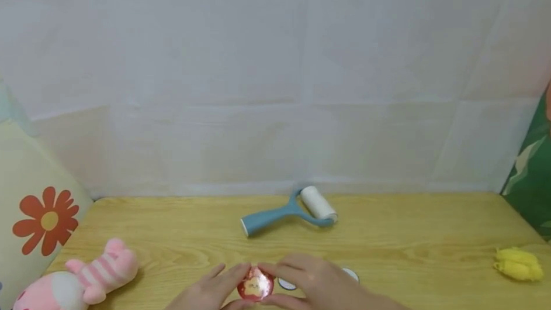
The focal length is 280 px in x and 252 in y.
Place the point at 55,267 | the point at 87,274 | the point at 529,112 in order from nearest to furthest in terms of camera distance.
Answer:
1. the point at 87,274
2. the point at 55,267
3. the point at 529,112

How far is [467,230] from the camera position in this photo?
24.37 inches

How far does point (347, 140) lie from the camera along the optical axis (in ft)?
2.064

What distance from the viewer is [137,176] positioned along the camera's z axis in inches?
25.82

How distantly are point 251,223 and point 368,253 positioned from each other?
9.74 inches

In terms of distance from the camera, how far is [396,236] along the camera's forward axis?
608mm

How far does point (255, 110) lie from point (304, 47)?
0.513ft

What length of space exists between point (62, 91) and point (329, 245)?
0.608 m

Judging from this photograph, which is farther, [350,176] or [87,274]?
[350,176]

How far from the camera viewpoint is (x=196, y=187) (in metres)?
0.687

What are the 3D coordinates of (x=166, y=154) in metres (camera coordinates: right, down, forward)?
(-0.243, -0.001, 0.627)

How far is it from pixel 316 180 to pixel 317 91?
0.234 m

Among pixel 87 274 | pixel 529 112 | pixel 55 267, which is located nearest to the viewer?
pixel 87 274

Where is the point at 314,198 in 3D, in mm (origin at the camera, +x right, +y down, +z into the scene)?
(88, 109, 647)

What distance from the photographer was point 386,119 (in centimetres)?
61.0

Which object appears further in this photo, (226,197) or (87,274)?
(226,197)

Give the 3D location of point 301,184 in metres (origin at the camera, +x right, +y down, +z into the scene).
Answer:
(0.064, 0.081, 0.696)

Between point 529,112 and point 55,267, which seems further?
point 529,112

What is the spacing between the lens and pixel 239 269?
1.237 feet

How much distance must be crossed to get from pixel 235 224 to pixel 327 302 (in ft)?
1.105

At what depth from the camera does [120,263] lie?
0.476 m

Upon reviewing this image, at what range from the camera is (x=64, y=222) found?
0.582 metres

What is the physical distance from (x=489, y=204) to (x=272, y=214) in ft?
1.670
